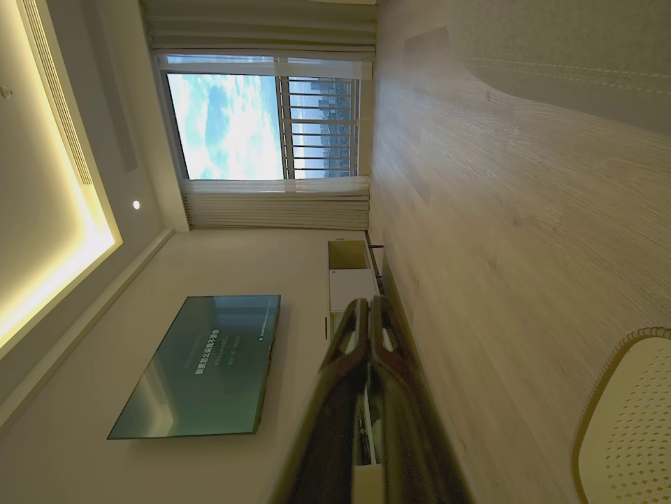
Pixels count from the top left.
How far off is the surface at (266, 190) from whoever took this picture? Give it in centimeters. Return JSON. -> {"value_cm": 391}
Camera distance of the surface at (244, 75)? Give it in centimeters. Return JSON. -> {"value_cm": 371}
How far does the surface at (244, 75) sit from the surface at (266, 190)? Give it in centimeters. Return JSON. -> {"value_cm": 120}
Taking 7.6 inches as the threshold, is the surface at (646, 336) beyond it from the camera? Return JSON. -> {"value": true}
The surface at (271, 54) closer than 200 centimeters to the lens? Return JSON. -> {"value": false}
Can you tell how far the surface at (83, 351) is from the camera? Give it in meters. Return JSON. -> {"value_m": 2.54}
